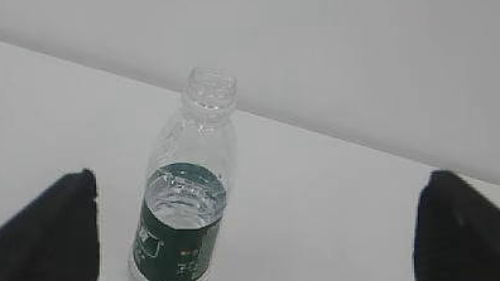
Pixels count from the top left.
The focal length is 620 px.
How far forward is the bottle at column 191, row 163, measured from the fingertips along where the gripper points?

The bottle at column 191, row 163: 227 millimetres.

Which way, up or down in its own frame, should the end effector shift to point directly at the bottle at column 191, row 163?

It's down in the gripper's frame.

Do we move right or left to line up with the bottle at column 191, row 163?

Left!

